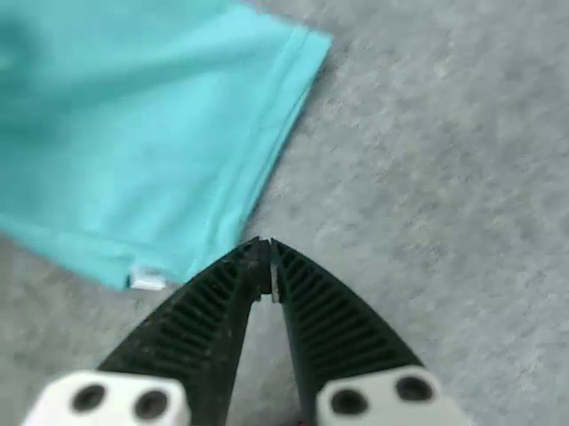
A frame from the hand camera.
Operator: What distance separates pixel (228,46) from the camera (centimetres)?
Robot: 20.1
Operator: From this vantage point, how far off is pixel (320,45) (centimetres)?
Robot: 20.6
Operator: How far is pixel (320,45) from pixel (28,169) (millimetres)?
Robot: 158
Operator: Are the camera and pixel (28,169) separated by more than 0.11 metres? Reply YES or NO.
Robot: YES
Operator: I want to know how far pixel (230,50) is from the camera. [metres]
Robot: 0.202
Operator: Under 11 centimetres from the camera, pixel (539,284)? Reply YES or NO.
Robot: NO
